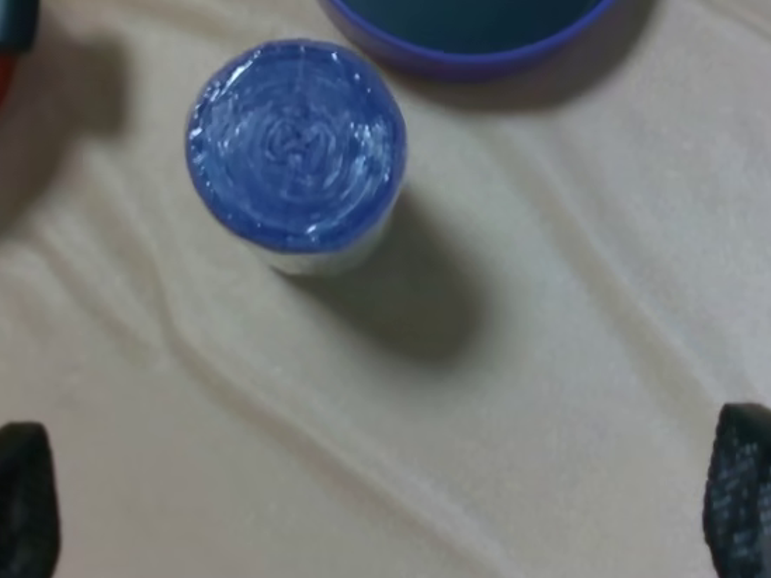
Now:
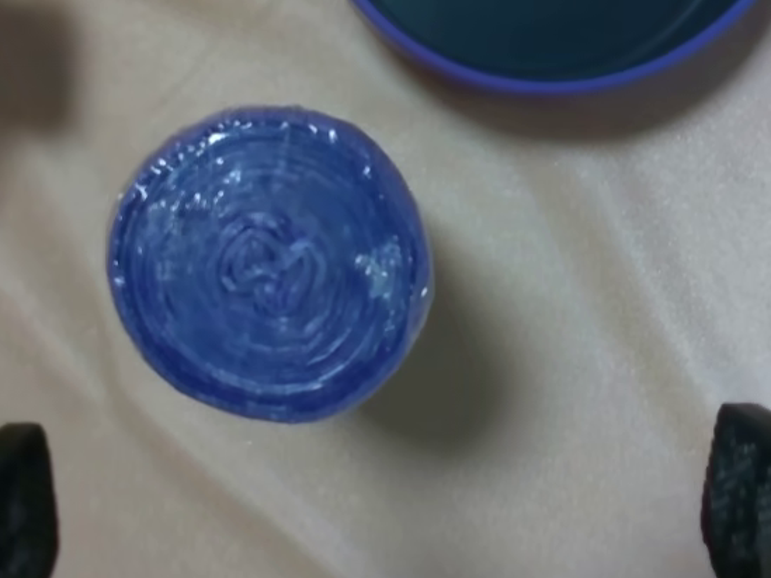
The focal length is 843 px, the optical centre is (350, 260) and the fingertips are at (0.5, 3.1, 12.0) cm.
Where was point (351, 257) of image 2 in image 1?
[352, 132]
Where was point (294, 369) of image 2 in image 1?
[319, 212]
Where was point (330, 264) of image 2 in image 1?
[337, 137]
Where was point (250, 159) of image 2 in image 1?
[279, 72]
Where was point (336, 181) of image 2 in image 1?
[337, 82]
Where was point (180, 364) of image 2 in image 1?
[239, 215]
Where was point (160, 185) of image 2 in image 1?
[221, 92]
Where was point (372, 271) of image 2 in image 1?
[367, 140]
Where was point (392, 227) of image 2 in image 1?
[377, 110]
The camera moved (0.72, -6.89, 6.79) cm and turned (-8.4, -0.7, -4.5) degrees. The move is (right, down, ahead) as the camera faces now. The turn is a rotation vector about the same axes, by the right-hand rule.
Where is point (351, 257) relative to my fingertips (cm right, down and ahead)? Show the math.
In image 1: (352, 132)
Lens distortion: small
Without the rotation = (352, 132) rotated by (8.4, 0.7, 4.5) degrees = (378, 3)
Shift in y = 3 - 257 = -254 px
Pixels from centre = 3 - 260 = -257 px
Depth = (focal length * move down - pixels from centre * move ahead) / shift = (843 * (-6.89) - (-257) * 6.79) / (-254) = (-5808.27 - (-1745.03)) / (-254) = -4063.24 / (-254) = 16.0 cm
Right of the camera = (x - centre x) * depth / focal length = (351 - 350) * 16.0 / 843 = 0.0 cm
Down from the camera = (y - centre y) * depth / focal length = (257 - 260) * 16.0 / 843 = -0.1 cm
From the fingertips = (right, down, depth) - fingertips = (0.0, -0.1, 16.0) - (0.5, 3.1, 12.0) = (-0.5, -3.2, 4.0) cm
Is that point where the fingertips would close? no
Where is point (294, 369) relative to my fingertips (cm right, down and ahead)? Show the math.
In image 1: (319, 212)
Lens distortion: small
Without the rotation = (319, 212) rotated by (8.4, 0.7, 4.5) degrees = (338, 84)
Shift in y = 84 - 369 = -285 px
Pixels from centre = 84 - 260 = -176 px
Depth = (focal length * move down - pixels from centre * move ahead) / shift = (843 * (-6.89) - (-176) * 6.79) / (-285) = (-5808.27 - (-1195.04)) / (-285) = -4613.23 / (-285) = 16.2 cm
Right of the camera = (x - centre x) * depth / focal length = (294 - 350) * 16.2 / 843 = -1.1 cm
Down from the camera = (y - centre y) * depth / focal length = (369 - 260) * 16.2 / 843 = 2.1 cm
From the fingertips = (right, down, depth) - fingertips = (-1.1, 2.1, 16.2) - (0.5, 3.1, 12.0) = (-1.6, -1.0, 4.2) cm
Is that point where the fingertips would close? no
